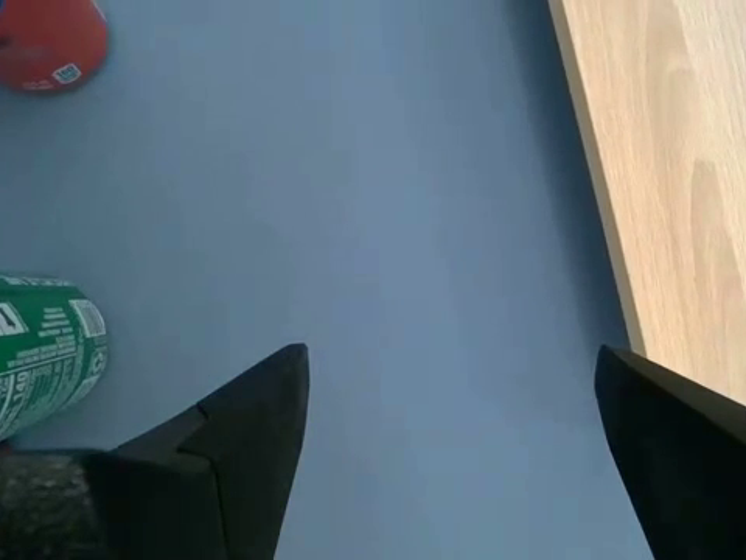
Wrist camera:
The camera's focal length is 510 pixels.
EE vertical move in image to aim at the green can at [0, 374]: Down
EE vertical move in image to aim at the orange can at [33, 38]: Up
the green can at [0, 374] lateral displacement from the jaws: Left by 13.4 centimetres
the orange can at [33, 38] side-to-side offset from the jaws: Left by 16.2 centimetres
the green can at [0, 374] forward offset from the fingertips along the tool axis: 3.5 centimetres
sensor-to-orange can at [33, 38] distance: 19.9 centimetres
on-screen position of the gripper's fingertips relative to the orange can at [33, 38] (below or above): Below
